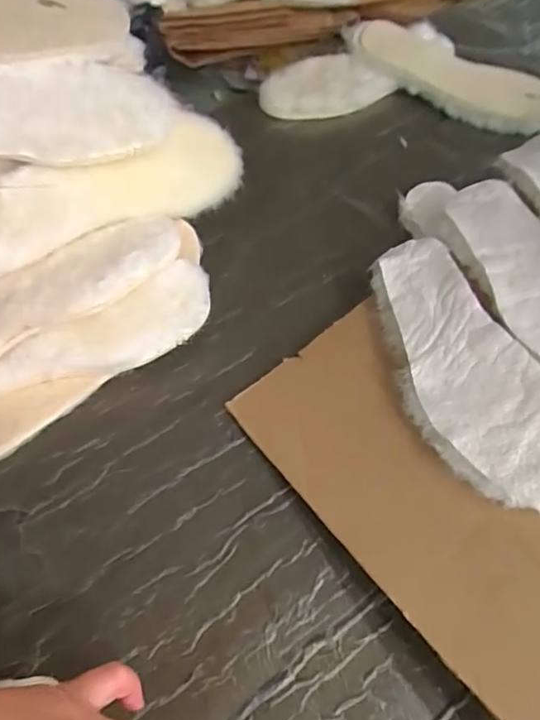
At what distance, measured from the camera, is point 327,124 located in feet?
2.23

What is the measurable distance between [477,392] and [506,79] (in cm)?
46.2

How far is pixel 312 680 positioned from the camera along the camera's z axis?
0.36 meters

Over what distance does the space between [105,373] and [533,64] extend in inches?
25.68

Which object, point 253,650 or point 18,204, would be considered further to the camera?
point 18,204

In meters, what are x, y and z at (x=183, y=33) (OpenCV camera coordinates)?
(-0.107, -0.407, 0.707)

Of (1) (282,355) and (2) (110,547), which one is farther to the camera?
(1) (282,355)

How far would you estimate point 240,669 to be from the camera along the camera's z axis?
361 millimetres

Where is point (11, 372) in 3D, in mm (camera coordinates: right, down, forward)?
(-210, 11, 457)

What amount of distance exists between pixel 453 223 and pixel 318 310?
0.481 ft

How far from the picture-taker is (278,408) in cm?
45.9

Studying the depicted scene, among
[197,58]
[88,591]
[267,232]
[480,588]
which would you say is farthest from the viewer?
[197,58]

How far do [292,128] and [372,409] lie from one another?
0.41 metres

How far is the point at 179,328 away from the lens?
18.58 inches

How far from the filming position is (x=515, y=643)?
32.0 centimetres

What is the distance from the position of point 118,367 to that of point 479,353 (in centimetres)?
29.3

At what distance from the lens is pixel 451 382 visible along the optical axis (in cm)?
41.1

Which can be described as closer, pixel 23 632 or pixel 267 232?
pixel 23 632

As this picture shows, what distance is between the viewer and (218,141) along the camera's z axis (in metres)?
0.52

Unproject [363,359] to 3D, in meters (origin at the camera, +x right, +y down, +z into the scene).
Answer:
(0.078, 0.000, 0.457)

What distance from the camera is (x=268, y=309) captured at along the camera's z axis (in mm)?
524

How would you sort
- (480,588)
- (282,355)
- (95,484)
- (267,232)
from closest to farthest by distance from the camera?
1. (480,588)
2. (95,484)
3. (282,355)
4. (267,232)

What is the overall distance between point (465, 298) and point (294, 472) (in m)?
0.20
